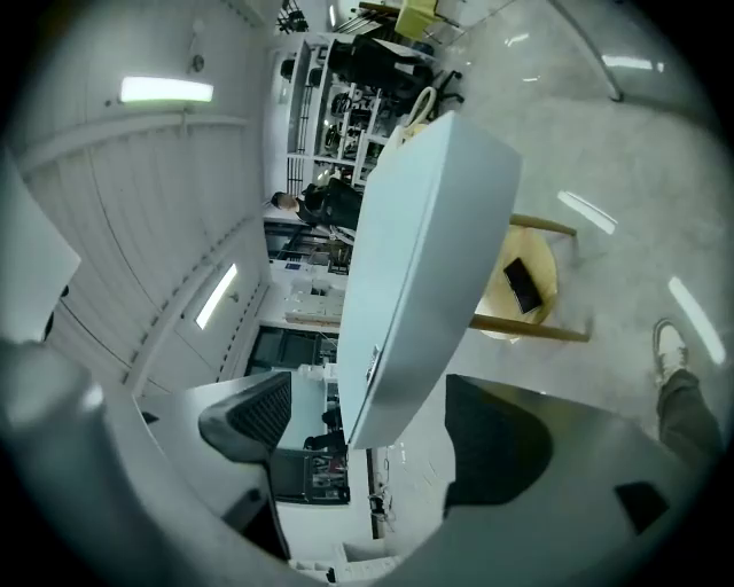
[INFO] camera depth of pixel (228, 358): 307 cm.
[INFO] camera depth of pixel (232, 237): 274 cm.
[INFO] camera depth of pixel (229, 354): 313 cm.
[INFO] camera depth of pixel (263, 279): 470 cm.
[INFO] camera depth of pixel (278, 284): 496 cm.
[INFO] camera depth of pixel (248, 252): 372 cm.
